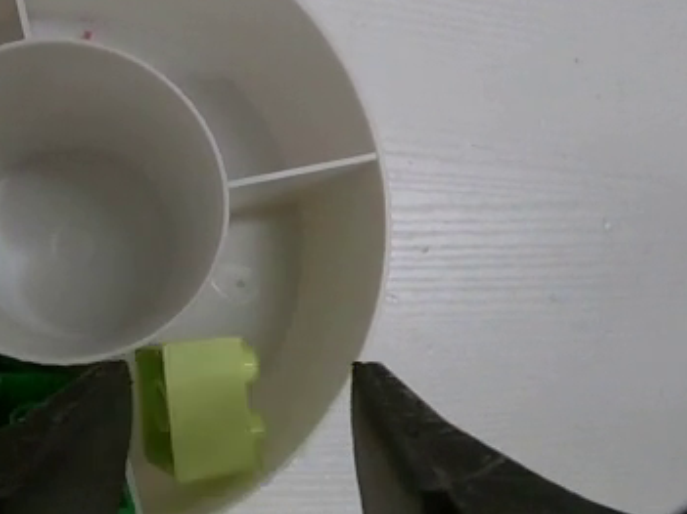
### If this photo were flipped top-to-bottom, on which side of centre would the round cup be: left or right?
Left.

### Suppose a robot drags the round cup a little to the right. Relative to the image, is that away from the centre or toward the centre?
Toward the centre.

